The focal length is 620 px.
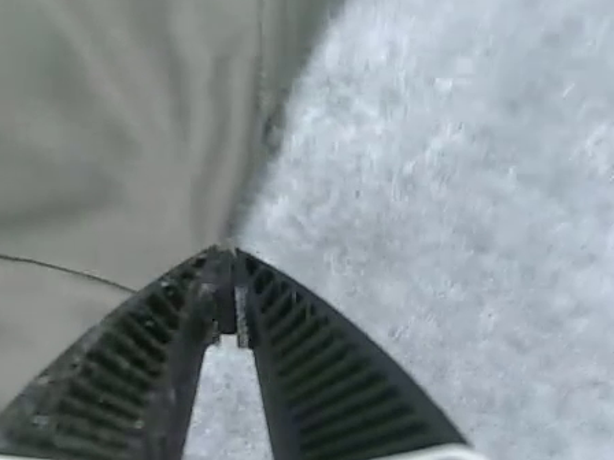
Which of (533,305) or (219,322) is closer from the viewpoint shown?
(219,322)

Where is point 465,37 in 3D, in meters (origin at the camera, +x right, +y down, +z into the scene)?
(0.049, -0.060, 0.196)

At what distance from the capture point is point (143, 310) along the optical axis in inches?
4.41

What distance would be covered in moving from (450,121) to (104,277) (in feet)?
0.382

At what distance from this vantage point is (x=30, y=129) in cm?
15.9

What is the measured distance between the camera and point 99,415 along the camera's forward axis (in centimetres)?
8.8

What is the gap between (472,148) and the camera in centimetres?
20.5

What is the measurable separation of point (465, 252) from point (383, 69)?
2.63 inches

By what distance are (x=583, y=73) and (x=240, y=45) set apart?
0.116 metres

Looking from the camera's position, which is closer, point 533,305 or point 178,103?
point 178,103

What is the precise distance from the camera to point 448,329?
0.215 meters

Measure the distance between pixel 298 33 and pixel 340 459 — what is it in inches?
5.02

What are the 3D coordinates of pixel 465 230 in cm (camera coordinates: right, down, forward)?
(5.1, 0.0, 21.0)

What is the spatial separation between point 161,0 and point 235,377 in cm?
11.4

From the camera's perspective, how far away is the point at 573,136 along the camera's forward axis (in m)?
0.216

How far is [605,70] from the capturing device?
0.706ft

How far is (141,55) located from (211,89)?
0.84 inches

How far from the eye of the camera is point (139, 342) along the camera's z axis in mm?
104

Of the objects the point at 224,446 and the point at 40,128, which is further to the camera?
the point at 224,446

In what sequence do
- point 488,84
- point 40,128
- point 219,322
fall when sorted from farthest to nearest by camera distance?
1. point 488,84
2. point 40,128
3. point 219,322

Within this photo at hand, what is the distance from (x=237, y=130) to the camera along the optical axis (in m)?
0.177

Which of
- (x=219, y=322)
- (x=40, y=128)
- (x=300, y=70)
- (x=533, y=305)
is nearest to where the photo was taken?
(x=219, y=322)

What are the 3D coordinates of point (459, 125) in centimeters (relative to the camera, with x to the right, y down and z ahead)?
(4.8, -3.3, 20.1)
